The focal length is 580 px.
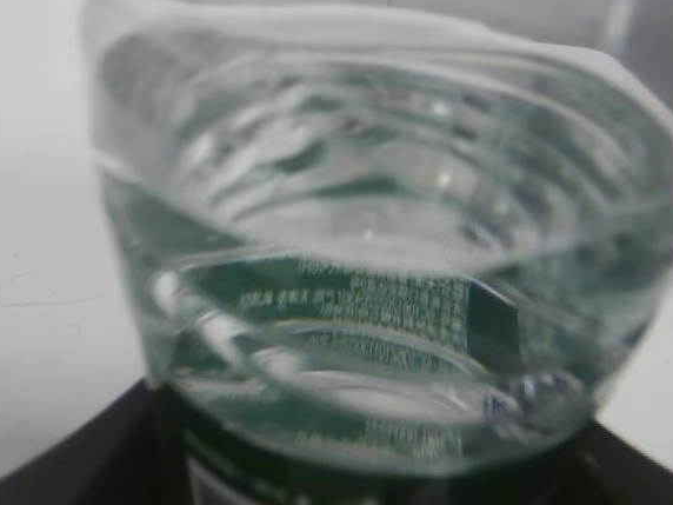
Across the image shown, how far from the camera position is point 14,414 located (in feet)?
0.563

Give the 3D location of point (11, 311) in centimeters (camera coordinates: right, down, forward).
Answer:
(-11.5, 2.1, 20.6)

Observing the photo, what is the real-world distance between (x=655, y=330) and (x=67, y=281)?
0.226 m

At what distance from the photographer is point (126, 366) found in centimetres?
18.8

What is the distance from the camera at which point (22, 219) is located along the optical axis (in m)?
0.246

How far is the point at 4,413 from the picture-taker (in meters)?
0.172

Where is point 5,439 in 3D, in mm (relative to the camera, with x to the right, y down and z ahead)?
(-93, 53, 165)

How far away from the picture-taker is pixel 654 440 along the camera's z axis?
0.605ft

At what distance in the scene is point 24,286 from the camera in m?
0.216

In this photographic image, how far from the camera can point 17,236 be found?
23.8 centimetres

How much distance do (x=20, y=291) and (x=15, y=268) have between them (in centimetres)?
1.4

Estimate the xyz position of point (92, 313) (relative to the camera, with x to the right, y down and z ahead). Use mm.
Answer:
(-87, 22, 207)

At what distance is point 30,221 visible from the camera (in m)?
0.246

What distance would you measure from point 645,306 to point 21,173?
0.926 feet

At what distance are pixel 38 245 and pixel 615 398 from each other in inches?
8.80

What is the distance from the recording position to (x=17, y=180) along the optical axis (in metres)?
0.267

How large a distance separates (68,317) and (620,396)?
0.192m
